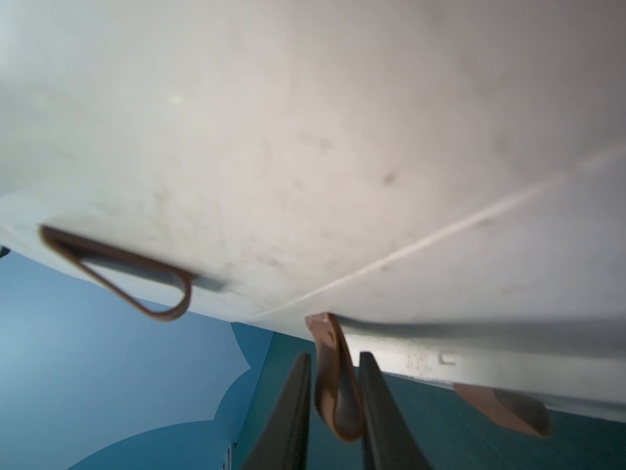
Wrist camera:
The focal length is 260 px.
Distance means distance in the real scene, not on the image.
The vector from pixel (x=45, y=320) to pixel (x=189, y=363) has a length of 29.2 centimeters.
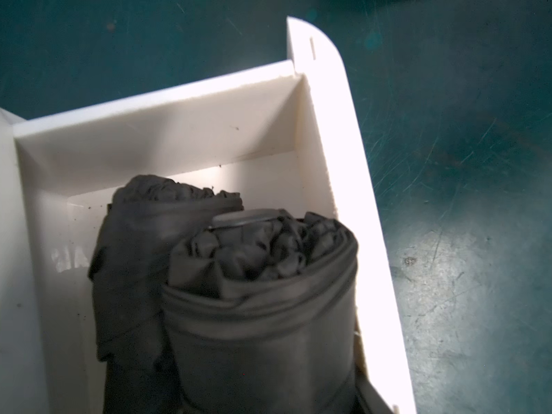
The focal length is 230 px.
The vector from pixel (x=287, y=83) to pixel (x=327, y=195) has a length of 4.7 centimeters.
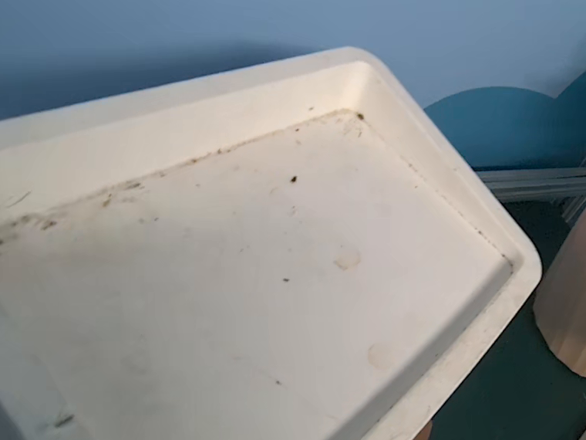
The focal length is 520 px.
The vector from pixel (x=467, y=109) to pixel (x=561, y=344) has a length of 28.8 centimeters.
